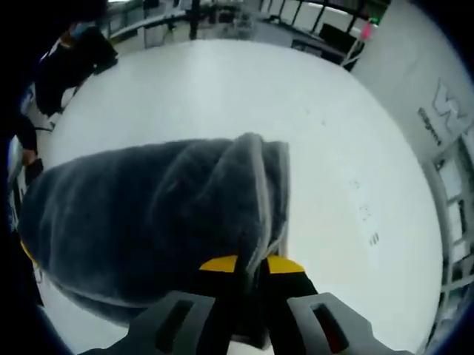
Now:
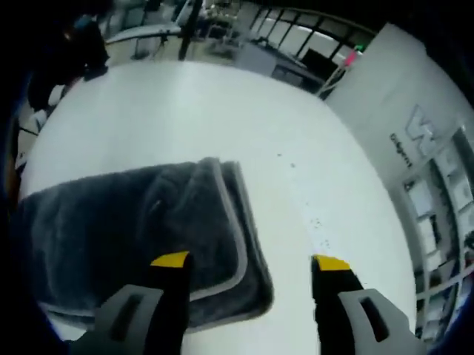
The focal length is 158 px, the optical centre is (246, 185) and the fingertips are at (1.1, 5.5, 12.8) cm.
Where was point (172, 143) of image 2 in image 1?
[193, 119]
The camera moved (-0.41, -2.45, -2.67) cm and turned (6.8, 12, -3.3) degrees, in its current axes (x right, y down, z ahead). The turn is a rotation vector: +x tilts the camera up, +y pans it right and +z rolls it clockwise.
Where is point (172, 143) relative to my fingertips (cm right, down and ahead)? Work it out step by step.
Match in image 1: (193, 119)
Lens distortion: too large to triangulate
Depth by eye ≈ 21.2 cm
Right of the camera ≈ -11.0 cm
Down from the camera ≈ -6.2 cm
Offset = (right, down, depth) - fingertips = (-11.0, -6.2, 21.2) - (1.1, 5.5, 12.8) = (-12.1, -11.7, 8.4) cm
Would the fingertips close on that exact spot? no
